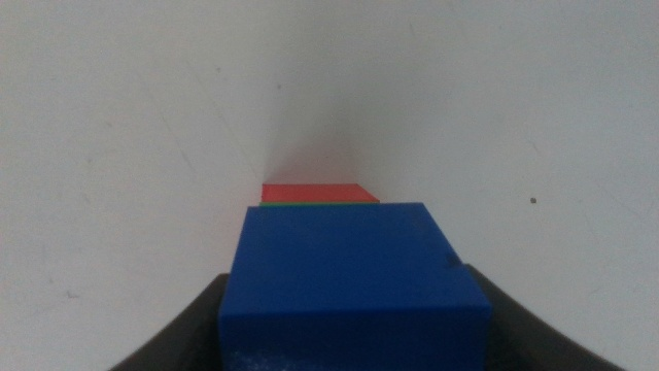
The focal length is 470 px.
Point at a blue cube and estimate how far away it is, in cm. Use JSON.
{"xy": [353, 295], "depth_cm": 9.9}
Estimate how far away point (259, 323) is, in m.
0.093
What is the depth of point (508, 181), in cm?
25.4
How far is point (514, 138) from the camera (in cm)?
25.0
